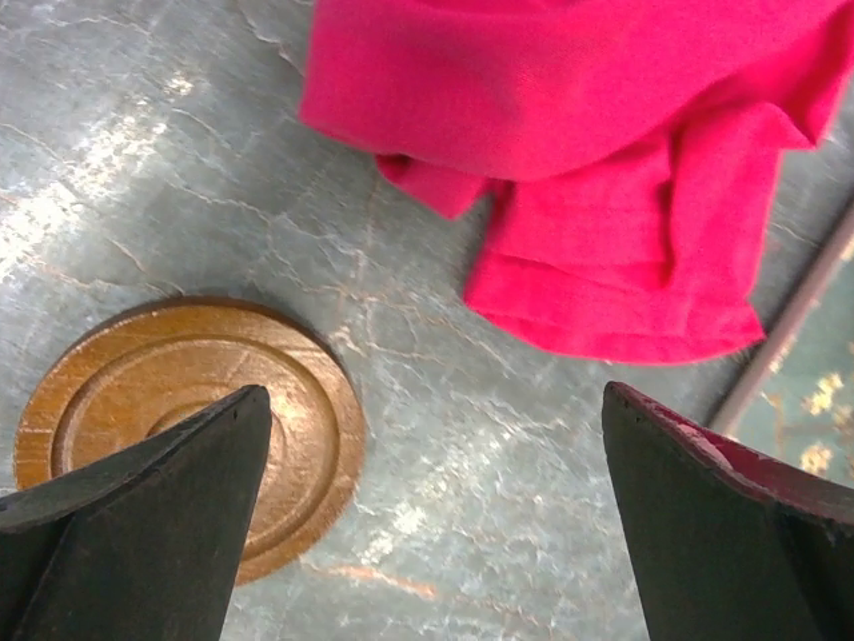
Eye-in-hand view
Does the orange-brown coaster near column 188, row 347 lie closer than 10 cm to the tips of the claw?
[a] No
[b] Yes
b

left shift needed to align gripper with the red cloth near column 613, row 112?
[a] No
[b] Yes
a

Ignoring left-right and up-down, how far ahead of the fingers along the approach axis is the red cloth?
[a] 11.0 cm
[b] 5.6 cm
[c] 15.5 cm
[d] 7.8 cm
d

